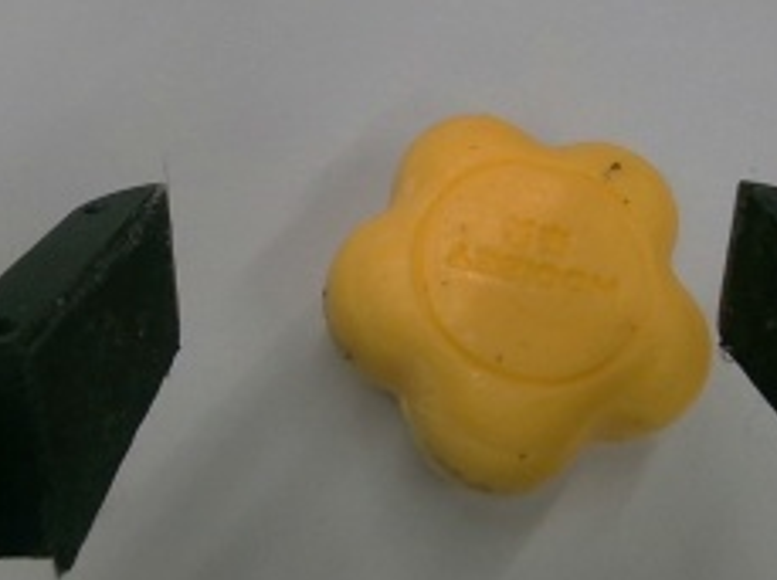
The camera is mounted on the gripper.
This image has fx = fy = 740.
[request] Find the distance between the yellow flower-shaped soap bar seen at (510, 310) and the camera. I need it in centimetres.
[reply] 11.5
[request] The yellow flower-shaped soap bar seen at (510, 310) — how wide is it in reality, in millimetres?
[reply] 60
